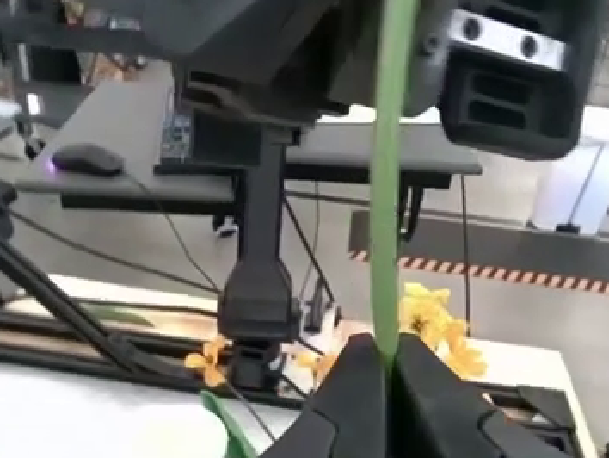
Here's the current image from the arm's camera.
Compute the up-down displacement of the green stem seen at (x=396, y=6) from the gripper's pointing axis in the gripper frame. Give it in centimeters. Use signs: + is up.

6.4

